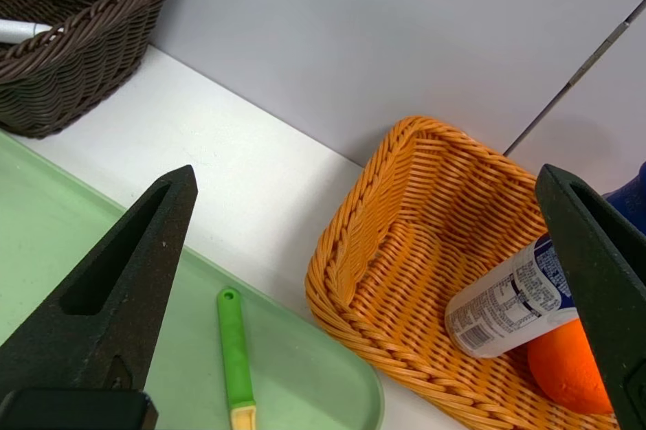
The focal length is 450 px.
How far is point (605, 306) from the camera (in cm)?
8.5
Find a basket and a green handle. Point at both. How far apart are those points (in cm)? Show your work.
Basket: at (436, 217), depth ≈ 37.7 cm
Green handle: at (235, 354), depth ≈ 27.4 cm
Difference across the image ≈ 16.9 cm
Depth difference = 37.7 - 27.4 = 10.3 cm
Total distance = sqrt(difference across the image^2 + depth difference^2) = sqrt(16.9^2 + 10.3^2) = 19.8 cm
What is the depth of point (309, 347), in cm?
29.9
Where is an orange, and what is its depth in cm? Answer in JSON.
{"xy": [565, 371], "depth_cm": 28.3}
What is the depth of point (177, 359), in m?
0.271
